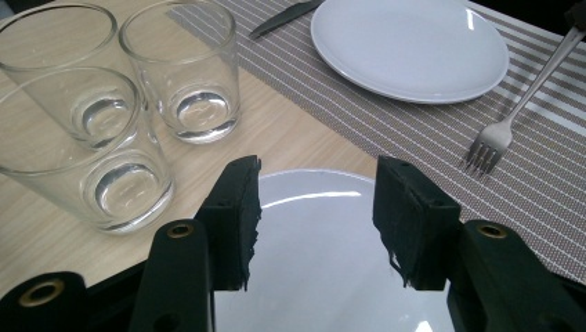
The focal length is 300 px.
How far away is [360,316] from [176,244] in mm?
144

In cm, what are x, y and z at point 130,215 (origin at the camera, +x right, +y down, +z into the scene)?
(-10.1, 3.1, 18.6)

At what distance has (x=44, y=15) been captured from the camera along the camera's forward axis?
8.07 inches

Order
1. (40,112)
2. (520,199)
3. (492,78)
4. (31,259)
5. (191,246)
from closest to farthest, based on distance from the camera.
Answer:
1. (191,246)
2. (40,112)
3. (31,259)
4. (520,199)
5. (492,78)

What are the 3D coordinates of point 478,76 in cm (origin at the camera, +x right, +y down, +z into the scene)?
(18.1, -8.6, 28.9)

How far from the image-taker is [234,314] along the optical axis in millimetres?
171

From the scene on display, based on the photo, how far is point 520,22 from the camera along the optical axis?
366 mm

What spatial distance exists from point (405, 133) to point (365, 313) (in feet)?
0.501

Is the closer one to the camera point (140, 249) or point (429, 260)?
point (429, 260)

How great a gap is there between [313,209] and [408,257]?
127 millimetres

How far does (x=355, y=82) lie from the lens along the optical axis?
0.269m

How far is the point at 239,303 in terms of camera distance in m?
0.174

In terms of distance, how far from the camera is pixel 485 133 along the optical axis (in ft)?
0.856

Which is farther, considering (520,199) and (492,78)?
(492,78)

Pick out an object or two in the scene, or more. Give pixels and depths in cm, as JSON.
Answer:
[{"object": "placemat", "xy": [415, 130], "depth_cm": 26.2}, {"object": "fork", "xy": [509, 125], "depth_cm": 26.4}]

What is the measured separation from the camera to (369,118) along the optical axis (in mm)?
269

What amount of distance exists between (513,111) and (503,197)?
9.4 centimetres

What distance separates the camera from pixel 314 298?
0.179 metres
